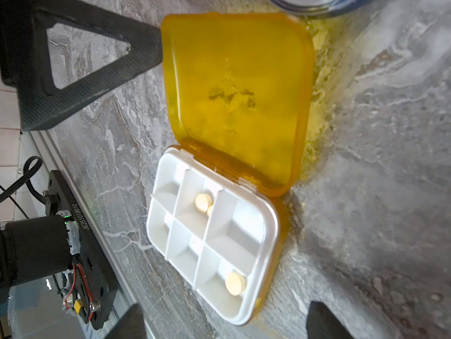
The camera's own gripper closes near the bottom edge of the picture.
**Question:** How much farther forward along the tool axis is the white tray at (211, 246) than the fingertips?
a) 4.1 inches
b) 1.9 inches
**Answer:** b

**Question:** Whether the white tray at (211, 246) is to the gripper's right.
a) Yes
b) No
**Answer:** b

